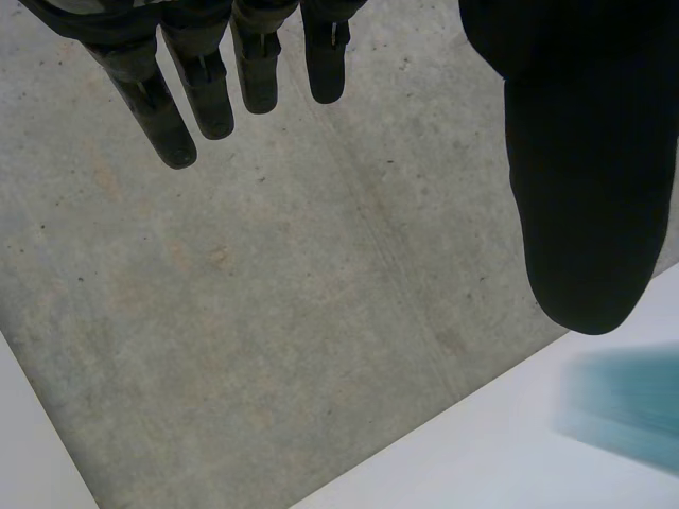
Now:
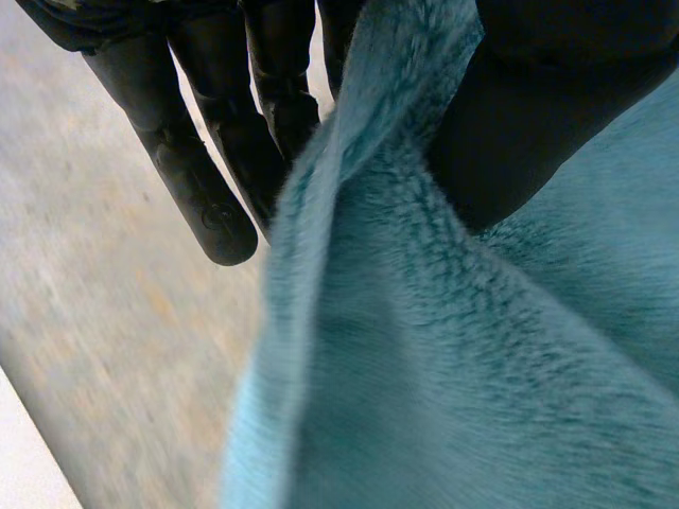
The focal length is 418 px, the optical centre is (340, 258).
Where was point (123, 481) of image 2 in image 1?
[51, 336]
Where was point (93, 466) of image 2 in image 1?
[23, 317]
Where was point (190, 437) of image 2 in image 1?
[119, 311]
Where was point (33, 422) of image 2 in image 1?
out of view
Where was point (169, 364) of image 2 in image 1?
[109, 245]
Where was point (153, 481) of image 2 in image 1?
[79, 341]
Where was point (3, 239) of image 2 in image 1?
out of view
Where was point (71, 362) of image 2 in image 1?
[9, 220]
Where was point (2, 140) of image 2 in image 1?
out of view
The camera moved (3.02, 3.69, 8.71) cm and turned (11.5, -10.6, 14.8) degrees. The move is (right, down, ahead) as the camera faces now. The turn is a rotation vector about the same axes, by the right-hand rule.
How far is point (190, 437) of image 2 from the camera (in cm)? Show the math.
In image 1: (119, 311)
Lens distortion: small
Corrected for the turn = (119, 311) rotated by (-11.5, 10.6, -14.8) degrees = (231, 437)
Disparity in x = 231 − 190 = 41 px
Pixels from centre = 231 − 340 = -109 px
Depth = (focal length × move right − pixels from centre × move ahead) / disparity = (418 × 3.02 − (-109) × 8.71) / 41 = (1262.36 − (-949.39)) / 41 = 2211.75 / 41 = 53.9 cm
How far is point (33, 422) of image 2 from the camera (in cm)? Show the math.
In image 1: out of view, so can't triangulate
Estimated depth ≈ 55.6 cm
